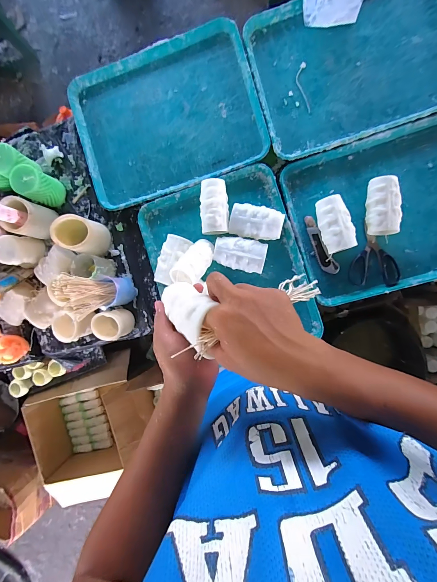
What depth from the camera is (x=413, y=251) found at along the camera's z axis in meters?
0.62

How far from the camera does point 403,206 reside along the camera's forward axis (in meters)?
0.62

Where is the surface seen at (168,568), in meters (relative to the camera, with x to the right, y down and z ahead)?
(-0.039, 0.216, 0.218)

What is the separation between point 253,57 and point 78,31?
55.26 inches

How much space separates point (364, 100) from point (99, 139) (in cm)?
63.8

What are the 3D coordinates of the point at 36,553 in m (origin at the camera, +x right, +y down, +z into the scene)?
(-0.955, 1.375, 1.470)

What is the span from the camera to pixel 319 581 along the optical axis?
0.19 m

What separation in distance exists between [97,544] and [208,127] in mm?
777

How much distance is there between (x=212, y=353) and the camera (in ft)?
1.04

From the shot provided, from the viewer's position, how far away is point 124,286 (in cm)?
64.6

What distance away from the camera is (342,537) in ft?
0.70

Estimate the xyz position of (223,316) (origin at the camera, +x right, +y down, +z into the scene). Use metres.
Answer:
(0.005, 0.026, 0.284)

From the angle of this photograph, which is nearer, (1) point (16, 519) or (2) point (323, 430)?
(2) point (323, 430)

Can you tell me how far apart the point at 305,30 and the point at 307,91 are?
137 millimetres

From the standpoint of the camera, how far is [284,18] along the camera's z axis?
644 mm

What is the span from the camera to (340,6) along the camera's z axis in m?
0.58

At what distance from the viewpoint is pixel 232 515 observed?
0.802ft

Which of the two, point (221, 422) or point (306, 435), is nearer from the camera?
point (306, 435)

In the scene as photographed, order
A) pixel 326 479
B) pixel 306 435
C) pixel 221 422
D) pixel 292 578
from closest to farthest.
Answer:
pixel 292 578
pixel 326 479
pixel 306 435
pixel 221 422

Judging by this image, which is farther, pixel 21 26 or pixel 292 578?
pixel 21 26

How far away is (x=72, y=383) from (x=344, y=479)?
1.29m

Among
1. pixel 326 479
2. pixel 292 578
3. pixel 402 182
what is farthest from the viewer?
pixel 402 182

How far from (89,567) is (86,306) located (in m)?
0.42
